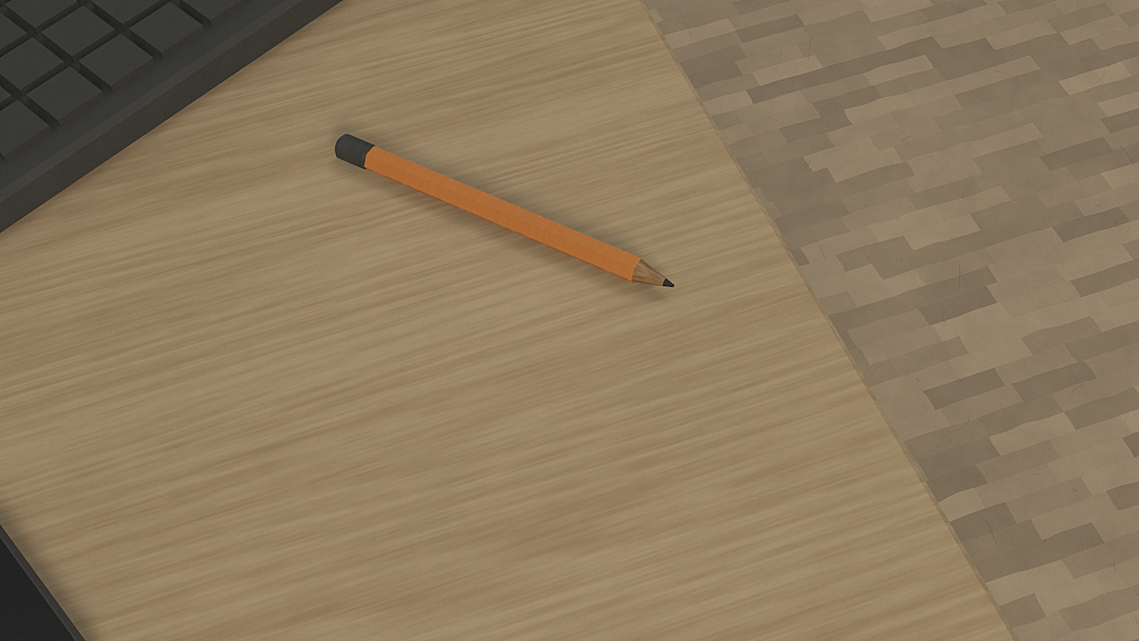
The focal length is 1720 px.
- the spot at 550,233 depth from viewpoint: 48.1 centimeters
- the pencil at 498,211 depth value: 48.7 centimeters
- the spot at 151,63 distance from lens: 51.7 centimeters
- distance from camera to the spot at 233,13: 53.2 centimeters
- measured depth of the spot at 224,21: 52.9 centimeters
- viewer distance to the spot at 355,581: 42.3 centimeters
